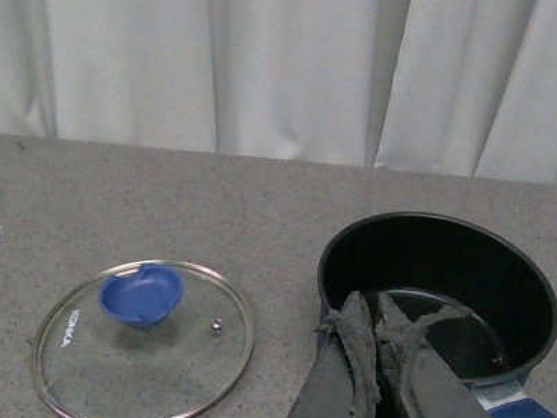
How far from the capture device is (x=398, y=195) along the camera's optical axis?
25.37 inches

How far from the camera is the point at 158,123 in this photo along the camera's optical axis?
0.691 metres

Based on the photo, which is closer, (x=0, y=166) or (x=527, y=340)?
(x=527, y=340)

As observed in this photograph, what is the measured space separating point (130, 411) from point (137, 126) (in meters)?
0.396

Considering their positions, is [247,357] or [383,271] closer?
[247,357]

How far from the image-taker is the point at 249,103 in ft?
2.216

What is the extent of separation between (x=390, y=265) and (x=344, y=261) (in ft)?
0.178

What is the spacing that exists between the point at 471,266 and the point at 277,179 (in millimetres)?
277

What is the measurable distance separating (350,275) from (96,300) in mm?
218

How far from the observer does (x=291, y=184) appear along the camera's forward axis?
655 mm

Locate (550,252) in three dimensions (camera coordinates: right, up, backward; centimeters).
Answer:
(28.6, -4.6, -56.5)

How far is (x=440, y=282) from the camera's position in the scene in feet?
1.564

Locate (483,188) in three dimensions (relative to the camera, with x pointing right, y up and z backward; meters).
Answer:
(0.251, 0.025, -0.664)

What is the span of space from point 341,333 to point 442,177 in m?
0.630

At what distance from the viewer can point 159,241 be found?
0.560m

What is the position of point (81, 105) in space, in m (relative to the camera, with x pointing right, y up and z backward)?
(-0.241, 0.127, -0.695)

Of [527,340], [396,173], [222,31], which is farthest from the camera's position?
[396,173]

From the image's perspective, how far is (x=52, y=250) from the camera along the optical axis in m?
0.547

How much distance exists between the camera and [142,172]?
0.665m

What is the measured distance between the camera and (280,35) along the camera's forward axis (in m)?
0.617

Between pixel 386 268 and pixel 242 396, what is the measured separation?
162 mm

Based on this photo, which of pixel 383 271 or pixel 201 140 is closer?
pixel 383 271

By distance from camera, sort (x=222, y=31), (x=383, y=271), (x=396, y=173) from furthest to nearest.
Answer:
(x=396, y=173) > (x=222, y=31) > (x=383, y=271)
